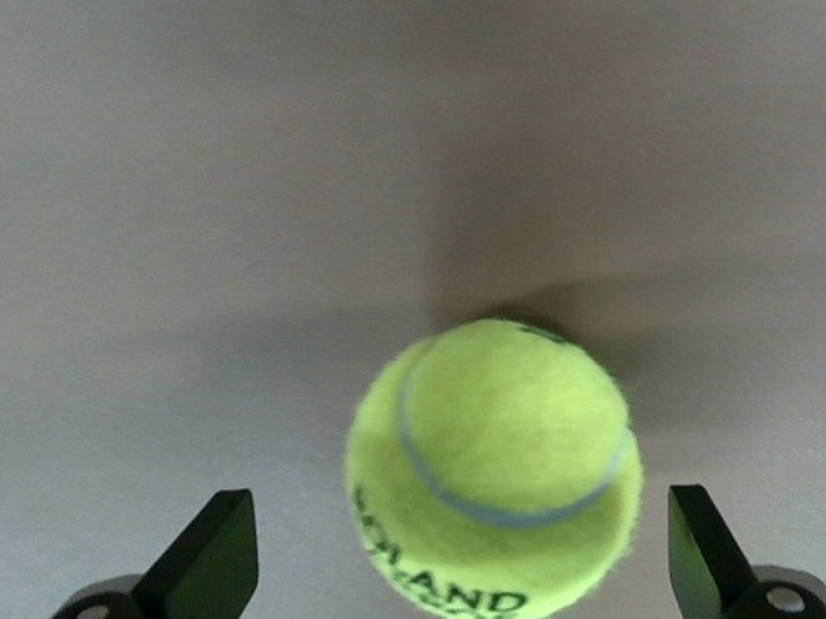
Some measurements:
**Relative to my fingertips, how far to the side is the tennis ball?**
7 millimetres right.

